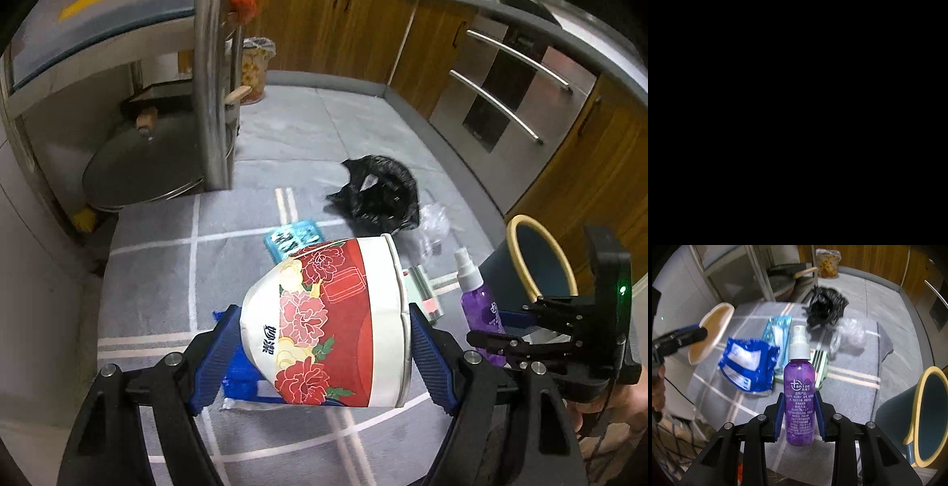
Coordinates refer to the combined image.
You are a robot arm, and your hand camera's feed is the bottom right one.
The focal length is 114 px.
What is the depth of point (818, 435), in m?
0.163
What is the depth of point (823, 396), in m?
0.192
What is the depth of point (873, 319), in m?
0.555
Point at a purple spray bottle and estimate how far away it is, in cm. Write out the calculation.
Pixel: (799, 393)
Endpoints: (783, 385), (815, 385)
Apparent size = 815 - 783 = 32 px
Physical size ≈ 3.0 cm
Distance = focal length · physical size / apparent size = 114 · 3.0 / 32 = 10.7 cm
